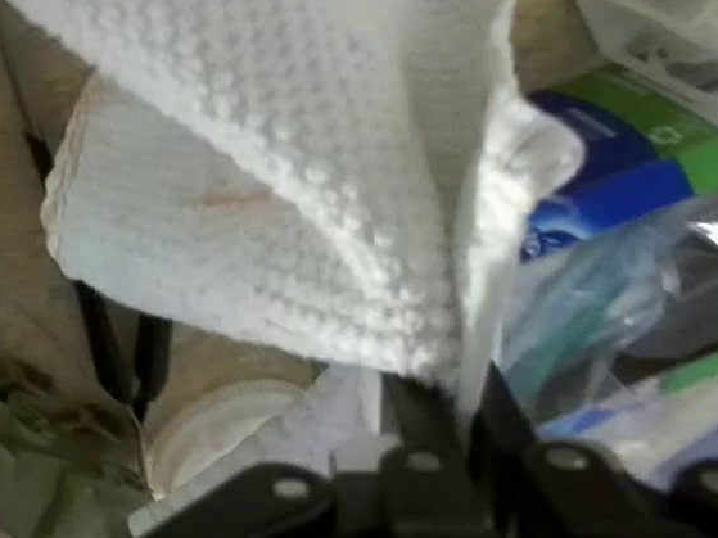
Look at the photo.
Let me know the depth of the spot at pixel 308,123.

around 14.9 centimetres

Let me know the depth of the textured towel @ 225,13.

around 15.0 centimetres

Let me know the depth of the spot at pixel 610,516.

around 11.4 centimetres

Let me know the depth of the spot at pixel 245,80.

around 14.8 centimetres

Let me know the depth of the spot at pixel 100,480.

around 37.1 centimetres

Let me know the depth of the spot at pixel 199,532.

around 10.8 centimetres

